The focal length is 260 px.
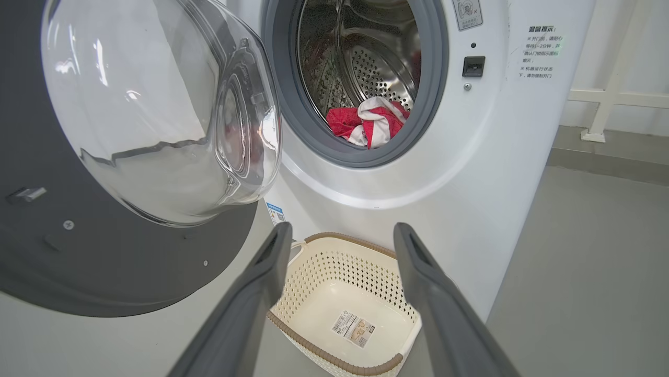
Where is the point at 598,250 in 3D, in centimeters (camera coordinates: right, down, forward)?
(66.2, 9.9, 61.3)

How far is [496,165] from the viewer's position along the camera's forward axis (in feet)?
1.026

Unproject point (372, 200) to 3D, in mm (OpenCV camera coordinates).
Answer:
(74, -18, 493)

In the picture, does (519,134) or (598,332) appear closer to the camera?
(519,134)

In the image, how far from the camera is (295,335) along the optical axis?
1.335ft

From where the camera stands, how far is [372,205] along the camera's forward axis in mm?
487

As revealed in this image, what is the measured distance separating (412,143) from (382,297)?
1.150 ft

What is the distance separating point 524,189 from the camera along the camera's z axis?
30.8 centimetres

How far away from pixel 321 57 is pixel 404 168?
476mm

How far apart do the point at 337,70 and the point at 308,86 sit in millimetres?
247

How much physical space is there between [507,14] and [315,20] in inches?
20.15

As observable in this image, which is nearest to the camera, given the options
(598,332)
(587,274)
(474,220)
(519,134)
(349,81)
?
(519,134)

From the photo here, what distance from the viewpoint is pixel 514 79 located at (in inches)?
10.10

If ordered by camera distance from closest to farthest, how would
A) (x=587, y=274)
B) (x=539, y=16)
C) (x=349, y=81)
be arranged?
(x=539, y=16), (x=587, y=274), (x=349, y=81)

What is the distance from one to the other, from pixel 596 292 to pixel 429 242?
42.5 centimetres

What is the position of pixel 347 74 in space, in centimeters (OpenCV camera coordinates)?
(4.1, -40.9, 76.9)

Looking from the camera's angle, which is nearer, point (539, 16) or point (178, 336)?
point (539, 16)

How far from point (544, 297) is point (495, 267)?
0.271 metres

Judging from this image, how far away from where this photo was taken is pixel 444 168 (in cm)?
36.9

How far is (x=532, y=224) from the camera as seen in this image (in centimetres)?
70.8

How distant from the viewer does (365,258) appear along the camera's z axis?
21.96 inches

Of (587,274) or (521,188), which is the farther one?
(587,274)

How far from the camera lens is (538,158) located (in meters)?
0.282
